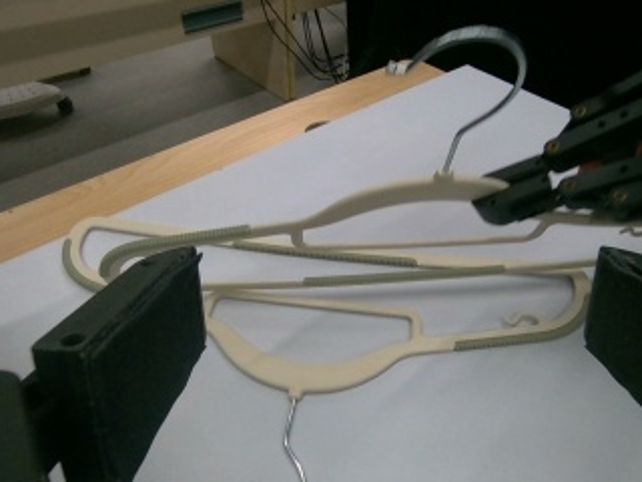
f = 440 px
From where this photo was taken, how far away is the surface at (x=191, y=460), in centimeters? 24.6 centimeters
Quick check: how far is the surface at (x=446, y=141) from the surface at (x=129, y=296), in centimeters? 44.5 centimeters
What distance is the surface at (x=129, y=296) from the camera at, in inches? 3.0 inches
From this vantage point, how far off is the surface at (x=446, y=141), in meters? 0.470 meters
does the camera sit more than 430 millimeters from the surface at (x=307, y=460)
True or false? False
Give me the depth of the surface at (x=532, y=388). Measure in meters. 0.269 meters
